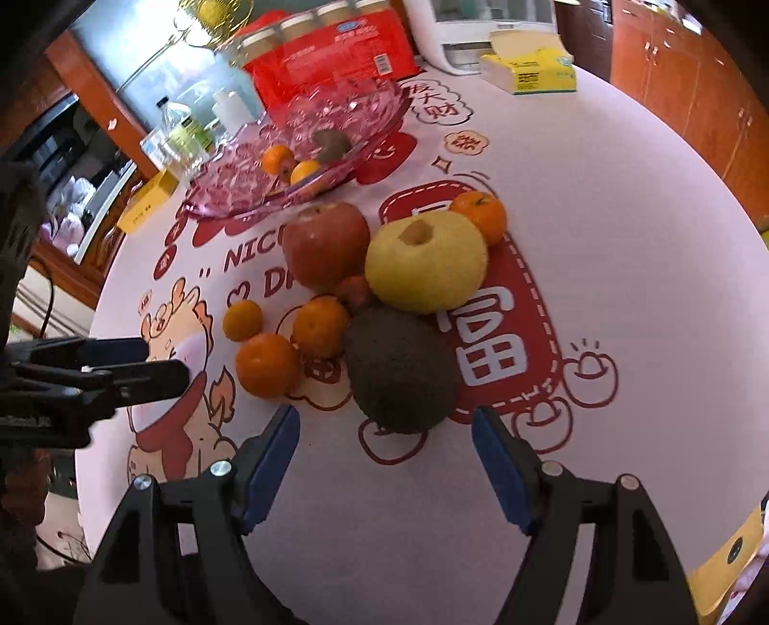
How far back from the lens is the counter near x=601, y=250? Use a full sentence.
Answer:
The camera depth at the counter is 18.2 centimetres.
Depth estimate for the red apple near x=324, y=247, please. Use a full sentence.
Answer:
The picture puts the red apple near x=324, y=247 at a depth of 18.6 centimetres.
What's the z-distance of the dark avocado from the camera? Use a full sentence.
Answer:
In camera coordinates, the dark avocado has a depth of 13.3 centimetres.
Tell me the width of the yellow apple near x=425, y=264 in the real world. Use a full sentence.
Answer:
The true width of the yellow apple near x=425, y=264 is 7.3 centimetres.
